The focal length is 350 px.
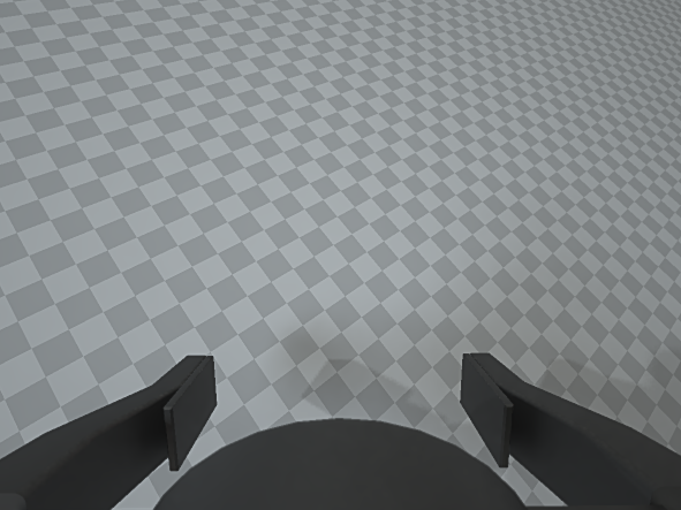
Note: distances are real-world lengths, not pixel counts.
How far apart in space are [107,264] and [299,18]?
0.795 feet

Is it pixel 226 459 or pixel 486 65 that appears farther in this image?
pixel 486 65

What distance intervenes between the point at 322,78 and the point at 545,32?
28.1cm

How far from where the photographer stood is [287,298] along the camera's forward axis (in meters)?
0.176

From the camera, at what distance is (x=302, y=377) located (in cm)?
16.0

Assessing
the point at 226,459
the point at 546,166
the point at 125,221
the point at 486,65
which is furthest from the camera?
the point at 486,65

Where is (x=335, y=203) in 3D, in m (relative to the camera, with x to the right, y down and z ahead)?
(-0.003, -0.031, 0.210)

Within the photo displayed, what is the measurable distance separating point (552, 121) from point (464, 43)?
0.356 ft

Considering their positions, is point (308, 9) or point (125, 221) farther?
point (308, 9)

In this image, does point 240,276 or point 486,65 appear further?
point 486,65

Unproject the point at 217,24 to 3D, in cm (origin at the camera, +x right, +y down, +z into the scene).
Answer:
(-9.0, -16.8, 26.0)

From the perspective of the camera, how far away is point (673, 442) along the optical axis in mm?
189

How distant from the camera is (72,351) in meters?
0.143

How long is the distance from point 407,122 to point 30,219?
23.0 centimetres

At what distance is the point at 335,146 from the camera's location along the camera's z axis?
0.232m

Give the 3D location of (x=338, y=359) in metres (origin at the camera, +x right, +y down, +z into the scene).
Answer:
(-0.001, 0.050, 0.167)

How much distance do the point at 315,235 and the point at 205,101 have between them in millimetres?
114

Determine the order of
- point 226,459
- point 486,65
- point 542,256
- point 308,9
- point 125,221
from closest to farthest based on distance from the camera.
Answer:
point 226,459 → point 125,221 → point 542,256 → point 308,9 → point 486,65

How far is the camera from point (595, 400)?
0.622ft

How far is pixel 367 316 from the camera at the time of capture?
18.1 cm

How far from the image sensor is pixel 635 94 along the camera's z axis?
1.189 feet

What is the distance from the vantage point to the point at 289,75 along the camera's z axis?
253 millimetres

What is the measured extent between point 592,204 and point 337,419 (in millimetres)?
297
